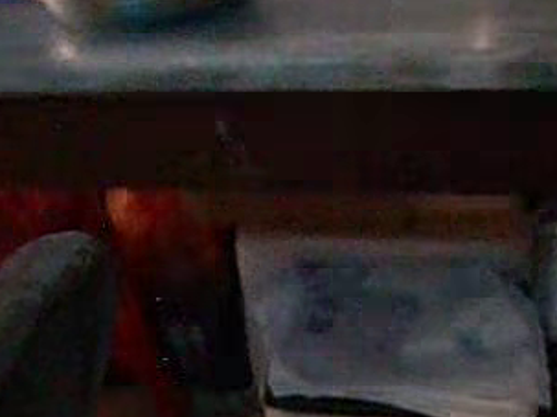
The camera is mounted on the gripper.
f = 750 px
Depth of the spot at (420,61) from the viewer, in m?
0.340

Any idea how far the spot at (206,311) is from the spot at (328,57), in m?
0.747

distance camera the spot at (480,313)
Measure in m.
0.827

